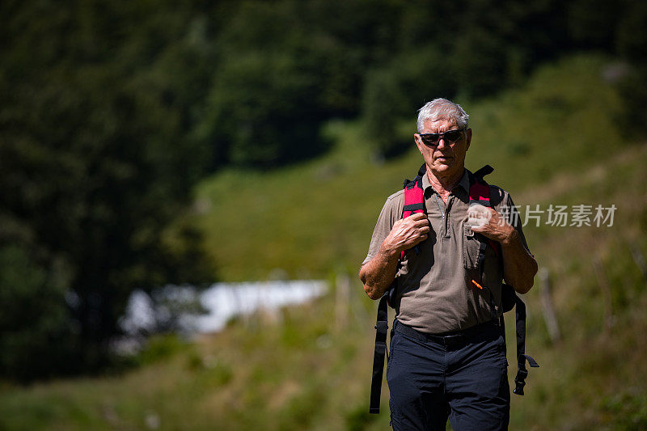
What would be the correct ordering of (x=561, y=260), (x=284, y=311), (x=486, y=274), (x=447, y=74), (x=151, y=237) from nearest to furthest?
(x=486, y=274)
(x=561, y=260)
(x=284, y=311)
(x=447, y=74)
(x=151, y=237)

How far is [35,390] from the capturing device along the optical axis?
4319 centimetres

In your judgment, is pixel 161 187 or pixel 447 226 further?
pixel 161 187

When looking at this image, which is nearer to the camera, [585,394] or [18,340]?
[585,394]

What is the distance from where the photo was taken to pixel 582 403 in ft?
49.7

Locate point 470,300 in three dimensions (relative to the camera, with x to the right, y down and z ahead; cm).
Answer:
(78, 45, 668)

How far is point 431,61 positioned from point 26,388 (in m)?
23.6

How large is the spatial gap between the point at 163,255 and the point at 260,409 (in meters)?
42.1

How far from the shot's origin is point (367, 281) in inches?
276

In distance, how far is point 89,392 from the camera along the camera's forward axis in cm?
4031

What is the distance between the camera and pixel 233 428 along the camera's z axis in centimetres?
2964

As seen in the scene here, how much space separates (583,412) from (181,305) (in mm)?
57446

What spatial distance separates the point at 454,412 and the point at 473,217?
1.10 metres

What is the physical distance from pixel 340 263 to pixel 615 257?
2261 inches

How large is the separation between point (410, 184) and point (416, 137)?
264mm

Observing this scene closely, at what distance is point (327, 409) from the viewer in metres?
25.9

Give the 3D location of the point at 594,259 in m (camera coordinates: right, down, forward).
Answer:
(4.42, 0.73, 20.62)

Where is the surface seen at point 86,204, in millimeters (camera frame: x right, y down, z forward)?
(-11628, -515, 61906)

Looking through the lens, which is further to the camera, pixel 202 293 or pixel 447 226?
pixel 202 293

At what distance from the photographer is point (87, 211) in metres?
62.1

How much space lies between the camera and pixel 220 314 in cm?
7362

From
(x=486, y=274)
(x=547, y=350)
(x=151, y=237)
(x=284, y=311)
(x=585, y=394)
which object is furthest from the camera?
(x=151, y=237)

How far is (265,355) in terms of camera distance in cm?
3687
